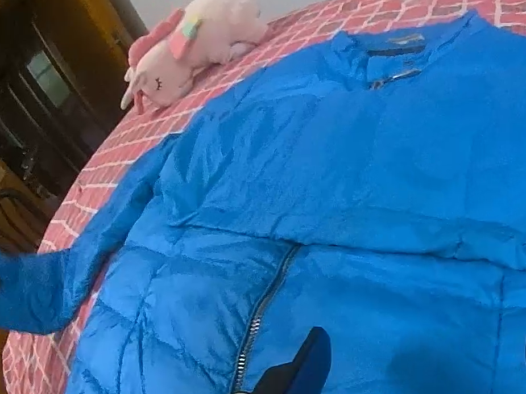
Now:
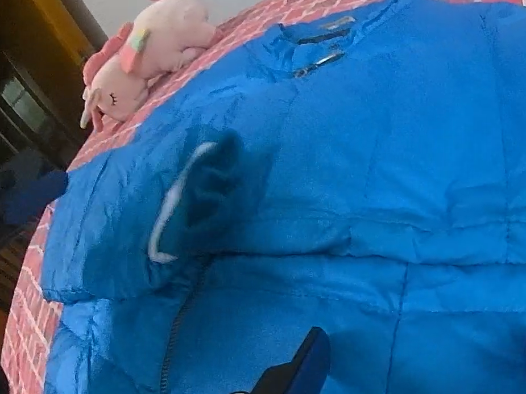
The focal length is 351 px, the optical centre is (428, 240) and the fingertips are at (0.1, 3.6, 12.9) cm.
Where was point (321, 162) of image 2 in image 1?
[414, 170]
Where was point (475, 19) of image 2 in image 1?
out of view
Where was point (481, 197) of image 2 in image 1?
out of view
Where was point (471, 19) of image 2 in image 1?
out of view
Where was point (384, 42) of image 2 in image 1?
[459, 66]
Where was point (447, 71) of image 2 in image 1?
[523, 102]
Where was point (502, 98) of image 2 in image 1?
out of view
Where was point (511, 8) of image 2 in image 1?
out of view
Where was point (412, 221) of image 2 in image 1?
[511, 233]
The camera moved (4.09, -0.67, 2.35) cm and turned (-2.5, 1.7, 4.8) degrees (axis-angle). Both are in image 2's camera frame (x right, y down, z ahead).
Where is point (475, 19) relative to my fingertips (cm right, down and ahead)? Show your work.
Same point in image 1: out of view, so can't triangulate
Depth by eye ≈ 23.5 cm
Right of the camera ≈ 3.7 cm
Down from the camera ≈ -17.5 cm
Offset = (right, down, depth) − fingertips = (3.7, -17.5, 23.5) − (0.1, 3.6, 12.9) = (3.6, -21.1, 10.6) cm
If I closed now, would that point be between the fingertips? no
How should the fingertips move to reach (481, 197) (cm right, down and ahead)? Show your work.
Same point in image 1: out of view, so can't triangulate
Depth by eye ≈ 14.8 cm
Right of the camera = (x − centre x) × depth / focal length = (481 − 428) × 14.8 / 351 = 2.2 cm
Down from the camera = (y − centre y) × depth / focal length = (197 − 240) × 14.8 / 351 = -1.8 cm
Offset = (right, down, depth) − fingertips = (2.2, -1.8, 14.8) − (0.1, 3.6, 12.9) = (2.1, -5.4, 1.9) cm
If I closed now, would that point be between the fingertips? no
